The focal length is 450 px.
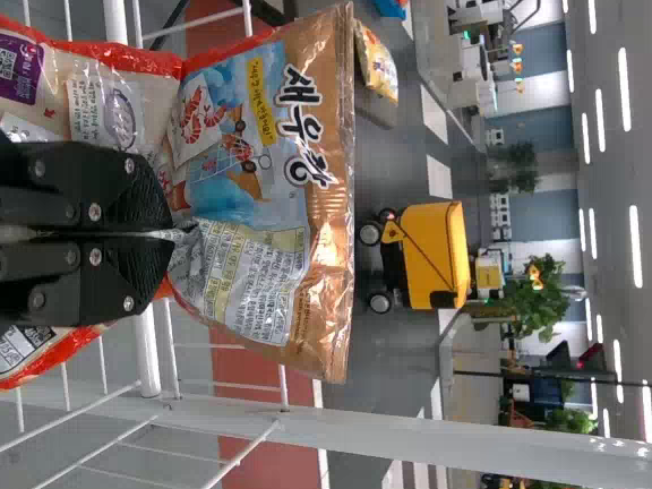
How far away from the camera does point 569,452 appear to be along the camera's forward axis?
0.605 ft

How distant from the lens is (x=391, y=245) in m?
3.19

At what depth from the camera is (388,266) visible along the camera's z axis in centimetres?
326.3

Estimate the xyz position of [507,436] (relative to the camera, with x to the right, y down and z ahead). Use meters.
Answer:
(0.080, 0.085, 0.198)

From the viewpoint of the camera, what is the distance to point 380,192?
3.97 m

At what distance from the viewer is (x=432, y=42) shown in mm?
5651

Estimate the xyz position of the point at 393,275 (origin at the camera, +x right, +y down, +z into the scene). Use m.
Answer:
(0.488, 0.226, 3.265)

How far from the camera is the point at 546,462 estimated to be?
0.620 feet

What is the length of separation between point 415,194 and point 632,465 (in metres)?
5.03

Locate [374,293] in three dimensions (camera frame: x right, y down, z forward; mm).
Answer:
(365, 375, 3427)

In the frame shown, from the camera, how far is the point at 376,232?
317.7 centimetres

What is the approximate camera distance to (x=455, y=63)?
567.6 cm

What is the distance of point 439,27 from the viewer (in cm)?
567.7

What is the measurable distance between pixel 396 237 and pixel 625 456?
297.6 cm

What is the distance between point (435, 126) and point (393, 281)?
3.85 metres
